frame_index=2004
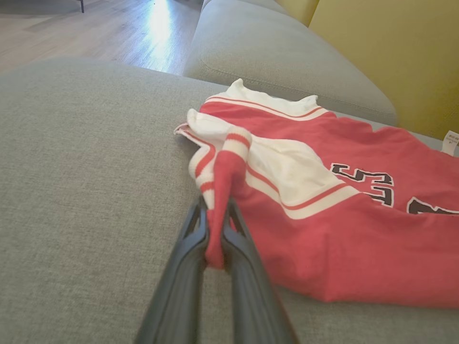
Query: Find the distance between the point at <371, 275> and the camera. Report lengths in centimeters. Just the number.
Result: 15
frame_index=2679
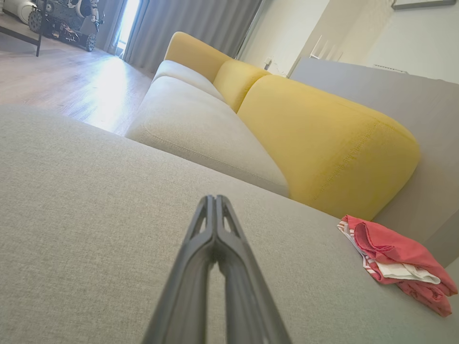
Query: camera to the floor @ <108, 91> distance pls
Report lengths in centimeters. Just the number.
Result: 184
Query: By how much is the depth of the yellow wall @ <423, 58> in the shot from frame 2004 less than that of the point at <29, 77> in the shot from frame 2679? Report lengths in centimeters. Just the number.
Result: 71
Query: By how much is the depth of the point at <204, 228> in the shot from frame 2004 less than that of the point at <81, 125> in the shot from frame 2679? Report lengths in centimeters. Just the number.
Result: 35
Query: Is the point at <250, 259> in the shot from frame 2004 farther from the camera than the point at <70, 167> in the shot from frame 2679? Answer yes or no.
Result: No
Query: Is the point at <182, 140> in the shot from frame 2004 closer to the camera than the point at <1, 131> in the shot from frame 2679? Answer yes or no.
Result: Yes
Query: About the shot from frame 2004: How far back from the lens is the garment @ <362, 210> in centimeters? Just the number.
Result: 18
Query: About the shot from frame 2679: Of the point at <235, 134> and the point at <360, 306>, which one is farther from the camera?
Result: point at <235, 134>
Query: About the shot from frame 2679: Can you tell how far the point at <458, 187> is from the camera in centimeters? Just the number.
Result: 72
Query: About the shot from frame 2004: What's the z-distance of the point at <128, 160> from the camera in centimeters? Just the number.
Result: 19
